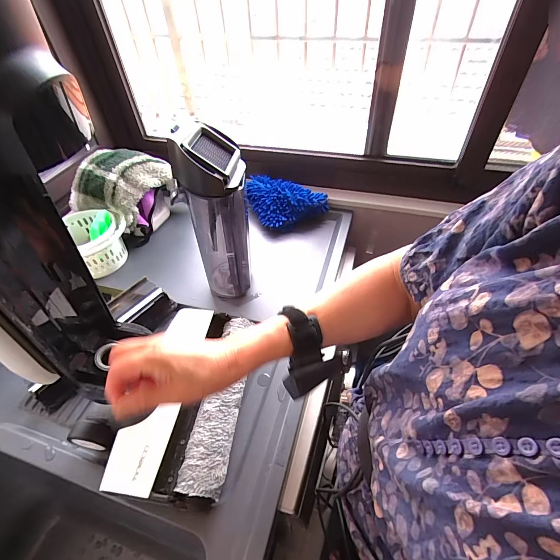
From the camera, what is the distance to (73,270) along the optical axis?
353 mm

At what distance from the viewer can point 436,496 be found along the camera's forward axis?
0.207 meters

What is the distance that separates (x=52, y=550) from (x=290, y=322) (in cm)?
60.9

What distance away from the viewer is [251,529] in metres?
0.370

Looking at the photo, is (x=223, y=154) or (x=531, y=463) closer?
(x=531, y=463)

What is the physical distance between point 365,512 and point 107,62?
39.91 inches

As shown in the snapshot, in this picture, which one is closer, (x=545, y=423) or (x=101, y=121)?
(x=545, y=423)

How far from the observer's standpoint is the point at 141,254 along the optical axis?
2.419ft

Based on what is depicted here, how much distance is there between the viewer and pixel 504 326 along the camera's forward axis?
0.662 feet

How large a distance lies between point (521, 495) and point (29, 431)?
1.995 ft

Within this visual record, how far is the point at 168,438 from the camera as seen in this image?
1.288 ft

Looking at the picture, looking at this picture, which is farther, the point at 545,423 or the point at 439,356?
the point at 439,356

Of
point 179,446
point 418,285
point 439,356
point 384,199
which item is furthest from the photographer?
point 384,199

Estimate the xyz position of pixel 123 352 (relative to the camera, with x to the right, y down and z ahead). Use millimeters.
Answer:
(-157, 73, 316)

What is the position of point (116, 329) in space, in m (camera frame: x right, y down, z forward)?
(-0.223, 0.067, 0.431)

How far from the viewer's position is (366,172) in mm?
757

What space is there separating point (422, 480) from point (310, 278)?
0.532 meters

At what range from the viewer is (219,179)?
43.0 centimetres

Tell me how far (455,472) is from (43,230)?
39.8 centimetres

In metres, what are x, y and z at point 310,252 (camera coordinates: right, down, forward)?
(0.070, -0.062, 0.716)

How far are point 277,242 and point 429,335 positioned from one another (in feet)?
1.693

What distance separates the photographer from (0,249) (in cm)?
27.8

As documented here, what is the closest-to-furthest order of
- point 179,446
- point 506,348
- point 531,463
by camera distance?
1. point 531,463
2. point 506,348
3. point 179,446
